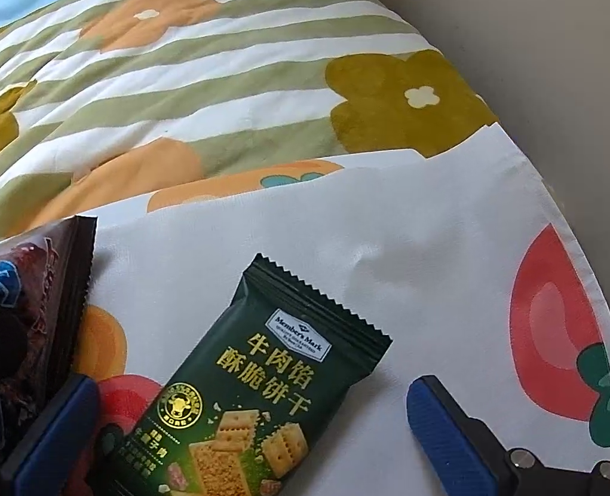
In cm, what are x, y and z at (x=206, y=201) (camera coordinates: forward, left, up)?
(13.3, 3.6, 1.8)

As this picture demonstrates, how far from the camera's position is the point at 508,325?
0.114 m

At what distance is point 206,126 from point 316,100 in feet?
0.449

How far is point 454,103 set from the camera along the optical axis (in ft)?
1.442

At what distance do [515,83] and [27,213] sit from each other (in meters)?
0.772

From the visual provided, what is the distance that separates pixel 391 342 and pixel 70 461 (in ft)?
0.312

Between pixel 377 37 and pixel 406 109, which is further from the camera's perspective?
pixel 377 37

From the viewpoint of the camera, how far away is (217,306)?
4.40 inches

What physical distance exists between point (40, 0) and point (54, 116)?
801mm

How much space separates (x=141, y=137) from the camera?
387mm

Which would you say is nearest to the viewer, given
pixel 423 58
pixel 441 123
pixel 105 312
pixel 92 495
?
pixel 92 495

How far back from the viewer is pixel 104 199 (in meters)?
0.338

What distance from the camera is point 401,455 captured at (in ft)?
0.306

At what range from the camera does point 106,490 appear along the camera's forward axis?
0.076 meters

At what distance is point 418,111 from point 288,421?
428mm

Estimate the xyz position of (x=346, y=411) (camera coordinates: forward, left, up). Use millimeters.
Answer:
(100, -13, -47)

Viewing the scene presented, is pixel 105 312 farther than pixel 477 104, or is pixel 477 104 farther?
pixel 477 104

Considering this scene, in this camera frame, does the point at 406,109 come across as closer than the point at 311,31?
Yes

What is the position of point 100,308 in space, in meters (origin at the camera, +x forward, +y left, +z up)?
(0.108, 0.068, -0.020)

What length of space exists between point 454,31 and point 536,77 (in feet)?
0.754

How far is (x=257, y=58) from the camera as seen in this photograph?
18.65 inches

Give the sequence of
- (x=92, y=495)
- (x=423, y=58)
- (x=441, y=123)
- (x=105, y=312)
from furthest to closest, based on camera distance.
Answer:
(x=423, y=58)
(x=441, y=123)
(x=105, y=312)
(x=92, y=495)

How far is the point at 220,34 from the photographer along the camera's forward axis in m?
0.510
